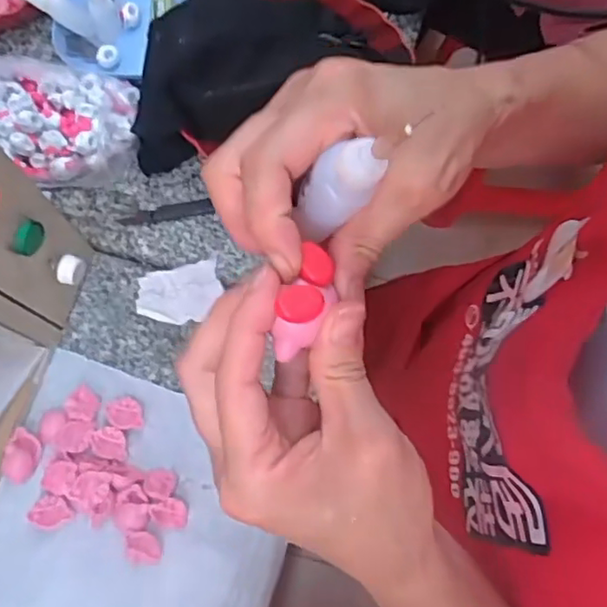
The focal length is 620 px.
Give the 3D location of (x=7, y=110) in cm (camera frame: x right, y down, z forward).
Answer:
(-29.9, -19.5, 62.5)

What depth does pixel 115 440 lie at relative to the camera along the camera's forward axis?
22.33 inches

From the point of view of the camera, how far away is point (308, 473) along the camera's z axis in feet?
0.699

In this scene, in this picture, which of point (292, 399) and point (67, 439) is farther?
point (67, 439)

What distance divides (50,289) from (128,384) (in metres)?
0.114

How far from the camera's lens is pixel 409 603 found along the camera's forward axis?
0.766 feet

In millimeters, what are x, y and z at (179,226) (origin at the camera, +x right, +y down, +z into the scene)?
(-127, -79, 638)

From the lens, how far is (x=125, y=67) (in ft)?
2.250

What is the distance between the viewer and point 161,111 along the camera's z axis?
0.568 metres

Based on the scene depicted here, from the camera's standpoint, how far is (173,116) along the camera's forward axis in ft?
1.886

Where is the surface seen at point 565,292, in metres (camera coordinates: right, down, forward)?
(0.112, -0.005, 0.264)

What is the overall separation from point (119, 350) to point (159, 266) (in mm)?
93

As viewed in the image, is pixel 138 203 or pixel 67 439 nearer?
pixel 67 439

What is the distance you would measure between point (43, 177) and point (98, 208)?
0.061 meters

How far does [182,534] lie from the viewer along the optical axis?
562 millimetres

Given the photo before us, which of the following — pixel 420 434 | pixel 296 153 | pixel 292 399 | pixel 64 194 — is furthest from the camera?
pixel 64 194

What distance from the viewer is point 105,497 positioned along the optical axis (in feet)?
1.784

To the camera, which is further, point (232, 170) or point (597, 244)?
point (597, 244)

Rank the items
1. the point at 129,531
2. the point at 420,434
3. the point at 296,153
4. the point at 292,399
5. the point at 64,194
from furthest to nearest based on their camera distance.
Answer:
the point at 64,194 > the point at 129,531 > the point at 420,434 > the point at 292,399 > the point at 296,153

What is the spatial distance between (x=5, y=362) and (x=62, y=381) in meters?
0.053

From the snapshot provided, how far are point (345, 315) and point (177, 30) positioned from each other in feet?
1.548

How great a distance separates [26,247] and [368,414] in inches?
14.02

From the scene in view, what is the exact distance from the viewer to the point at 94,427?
1.863ft
